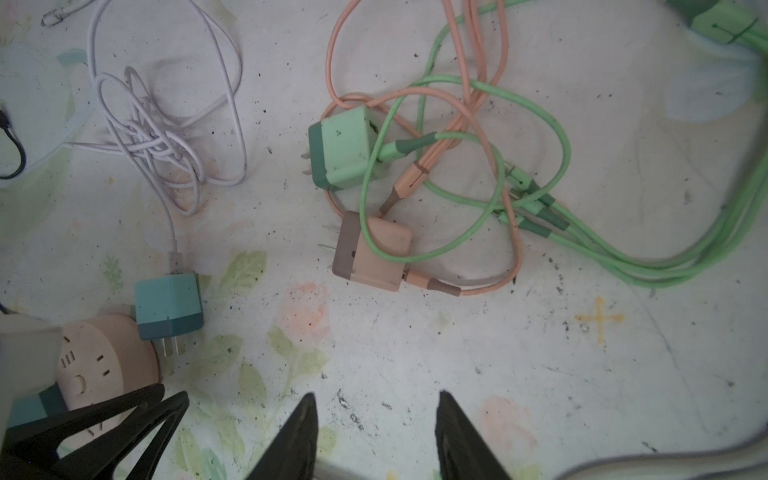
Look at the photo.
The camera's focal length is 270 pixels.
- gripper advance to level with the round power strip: 9 cm
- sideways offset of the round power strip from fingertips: Left 22 cm
